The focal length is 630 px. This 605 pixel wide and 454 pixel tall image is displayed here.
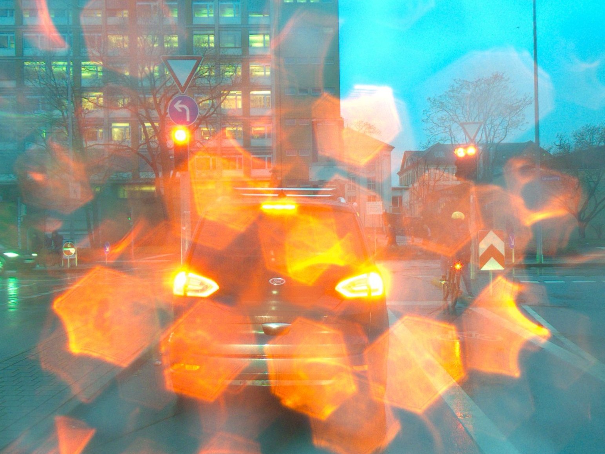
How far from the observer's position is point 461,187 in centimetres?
1237

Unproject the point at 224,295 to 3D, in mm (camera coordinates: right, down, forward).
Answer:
(-584, 498, 4808)

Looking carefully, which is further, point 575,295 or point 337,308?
point 575,295

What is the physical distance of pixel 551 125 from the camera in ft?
39.1

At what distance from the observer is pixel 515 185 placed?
12.2 m

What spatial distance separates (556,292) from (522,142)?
4.42m

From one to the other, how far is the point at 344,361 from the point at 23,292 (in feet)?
86.3

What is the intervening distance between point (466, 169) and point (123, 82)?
6881 millimetres

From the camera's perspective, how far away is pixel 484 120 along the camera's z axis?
15333 millimetres

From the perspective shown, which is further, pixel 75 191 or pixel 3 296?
pixel 75 191

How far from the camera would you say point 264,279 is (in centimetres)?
472

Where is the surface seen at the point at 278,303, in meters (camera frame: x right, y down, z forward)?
(-0.18, 0.54, 4.72)

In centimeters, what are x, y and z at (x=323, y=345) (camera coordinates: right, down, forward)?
(15, 83, 465)

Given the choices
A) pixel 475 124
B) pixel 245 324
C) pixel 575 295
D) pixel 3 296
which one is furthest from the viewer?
pixel 3 296

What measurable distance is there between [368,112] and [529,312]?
20.8 ft

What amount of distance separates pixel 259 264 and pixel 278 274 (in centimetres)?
16

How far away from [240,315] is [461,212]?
8.59m

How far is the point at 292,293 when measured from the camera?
4.74m

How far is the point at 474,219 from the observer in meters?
12.4

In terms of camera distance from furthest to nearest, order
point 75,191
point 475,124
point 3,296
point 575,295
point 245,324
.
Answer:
point 75,191
point 3,296
point 475,124
point 575,295
point 245,324

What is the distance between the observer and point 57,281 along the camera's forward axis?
28.6 m

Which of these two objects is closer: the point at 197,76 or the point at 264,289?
the point at 264,289

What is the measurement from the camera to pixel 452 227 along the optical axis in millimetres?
12501
